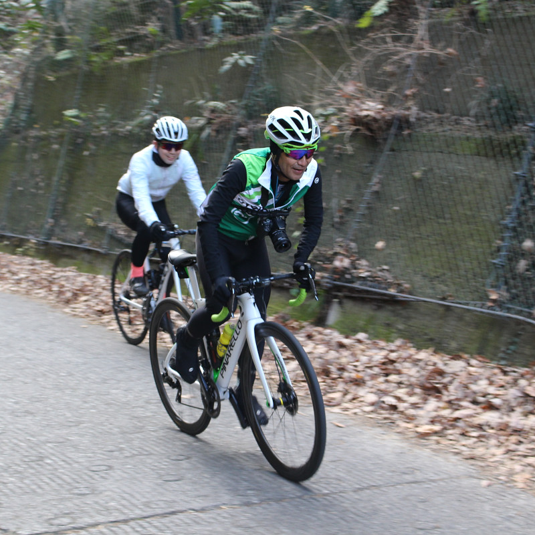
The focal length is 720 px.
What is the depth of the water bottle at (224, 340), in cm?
454.7
